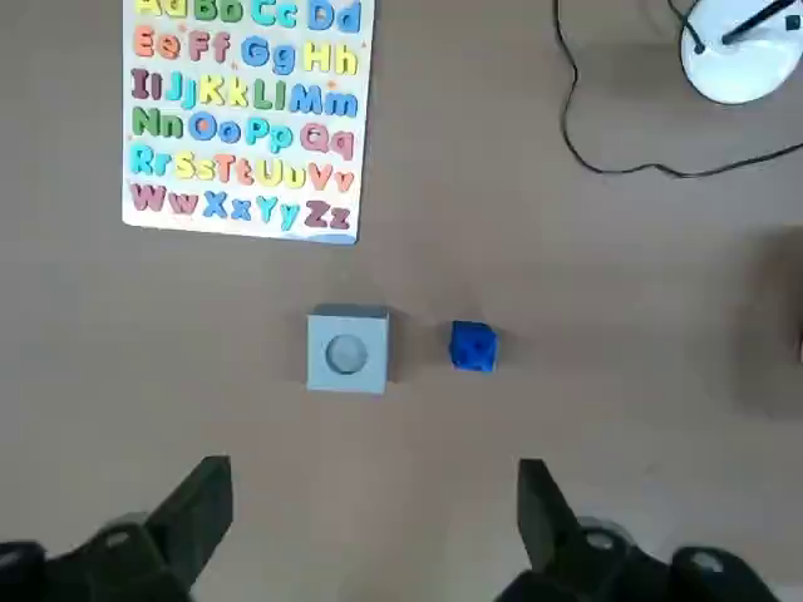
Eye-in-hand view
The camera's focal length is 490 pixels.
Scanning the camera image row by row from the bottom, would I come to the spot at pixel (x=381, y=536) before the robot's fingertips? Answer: yes
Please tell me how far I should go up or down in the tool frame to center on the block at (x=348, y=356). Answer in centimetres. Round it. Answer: down by 6
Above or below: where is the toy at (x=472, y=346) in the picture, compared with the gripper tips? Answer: above
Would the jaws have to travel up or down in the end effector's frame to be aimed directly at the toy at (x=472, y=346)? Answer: down
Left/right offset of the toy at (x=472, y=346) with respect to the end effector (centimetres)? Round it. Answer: right by 8
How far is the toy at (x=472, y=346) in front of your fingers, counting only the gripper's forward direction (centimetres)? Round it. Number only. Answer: 41
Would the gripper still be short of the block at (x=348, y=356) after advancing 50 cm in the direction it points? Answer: no
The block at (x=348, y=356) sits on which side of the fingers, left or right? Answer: left
